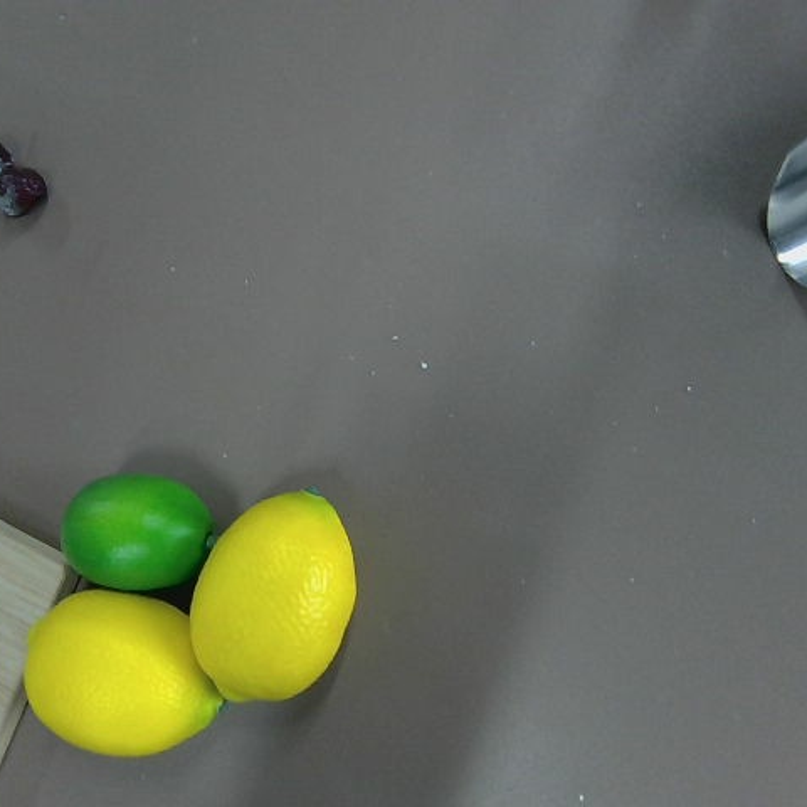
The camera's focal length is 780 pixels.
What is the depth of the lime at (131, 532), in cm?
34.5
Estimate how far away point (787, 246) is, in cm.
33.7
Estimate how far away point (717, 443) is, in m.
0.338
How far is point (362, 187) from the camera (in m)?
0.386
